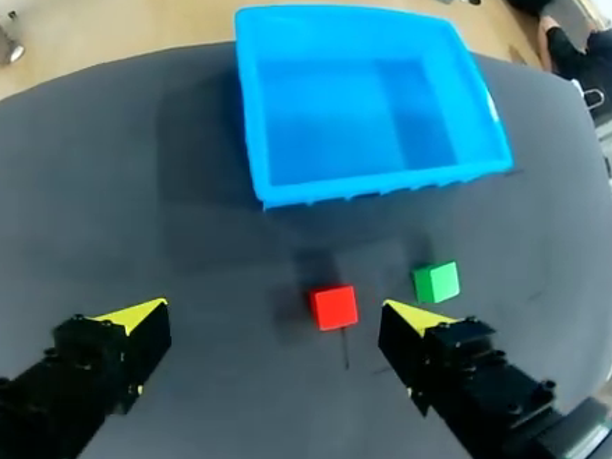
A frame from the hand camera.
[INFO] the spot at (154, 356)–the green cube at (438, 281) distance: 22 centimetres
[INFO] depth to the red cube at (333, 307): 21 centimetres
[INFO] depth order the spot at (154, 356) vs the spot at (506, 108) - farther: the spot at (506, 108)
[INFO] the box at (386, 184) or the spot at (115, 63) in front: the box at (386, 184)
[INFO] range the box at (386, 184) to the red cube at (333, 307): 10 centimetres
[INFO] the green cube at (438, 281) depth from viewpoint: 23 centimetres
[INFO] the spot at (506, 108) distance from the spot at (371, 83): 22 centimetres
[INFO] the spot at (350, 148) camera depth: 26 centimetres
